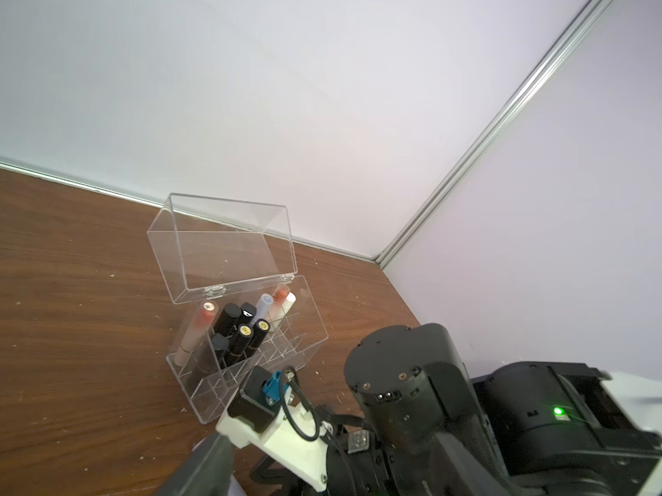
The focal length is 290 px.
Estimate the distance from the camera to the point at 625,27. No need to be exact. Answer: 652 mm
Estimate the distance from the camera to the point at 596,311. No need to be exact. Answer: 586 mm
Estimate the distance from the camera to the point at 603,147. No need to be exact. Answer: 637 mm
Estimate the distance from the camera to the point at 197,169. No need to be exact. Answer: 562 mm
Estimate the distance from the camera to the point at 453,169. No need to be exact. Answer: 848 mm
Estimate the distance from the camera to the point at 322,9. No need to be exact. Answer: 492 mm
